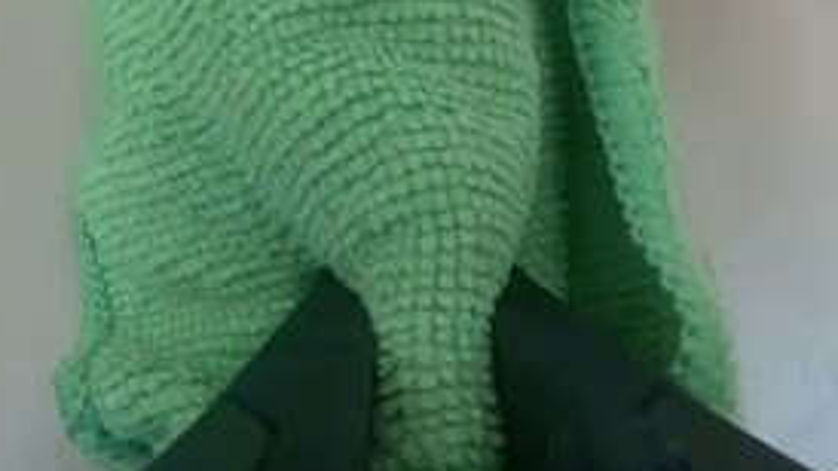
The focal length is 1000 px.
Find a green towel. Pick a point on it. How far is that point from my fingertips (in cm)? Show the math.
Where the fingertips would meet: at (402, 303), depth ~ 10.9 cm
Green towel: at (377, 62), depth ~ 10.3 cm
Ahead = object depth - fingertip depth = 10.3 - 10.9 = -0.6 cm
Right of the fingertips ~ -0.3 cm
Down from the fingertips ~ -2.6 cm
Straight-line distance = sqrt(ahead**2 + right**2 + down**2) = sqrt((-0.6)**2 + (-0.3)**2 + (-2.6)**2) = 2.7 cm
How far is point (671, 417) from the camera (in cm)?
7.0
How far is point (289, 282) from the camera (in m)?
0.109
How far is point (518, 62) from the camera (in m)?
0.107
